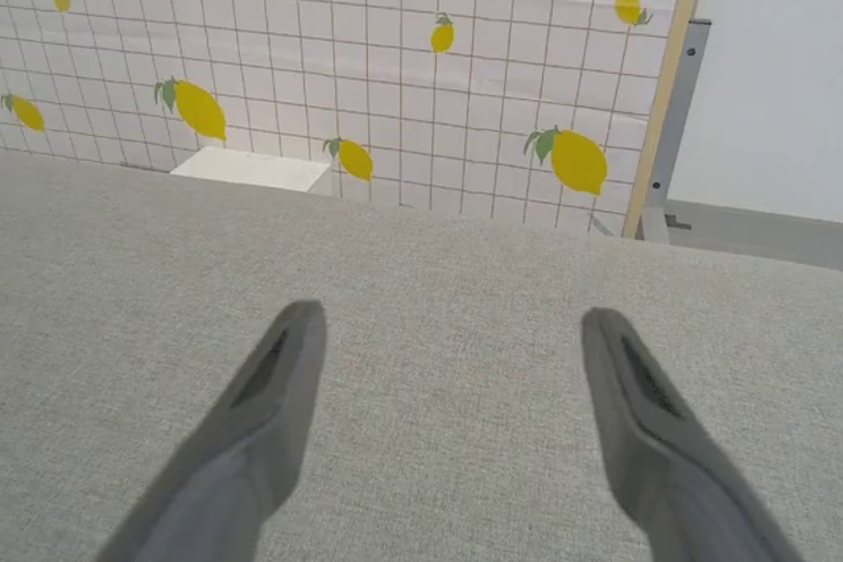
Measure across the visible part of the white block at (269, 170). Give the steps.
True size: about 22.7 cm
Edges: (188, 160), (332, 178)
Size in the image = sqrt((332 - 188)^2 + (178 - 160)^2) = 145 px
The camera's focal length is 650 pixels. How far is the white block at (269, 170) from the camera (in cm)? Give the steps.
Distance = focal length * true size / size in the image = 650 * 22.7 / 145 = 101.8 cm
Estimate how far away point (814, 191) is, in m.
1.027
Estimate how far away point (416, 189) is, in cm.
97.8
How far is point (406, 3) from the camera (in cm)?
84.4
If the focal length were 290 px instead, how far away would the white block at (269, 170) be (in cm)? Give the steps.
Distance = focal length * true size / size in the image = 290 * 22.7 / 145 = 45.4 cm
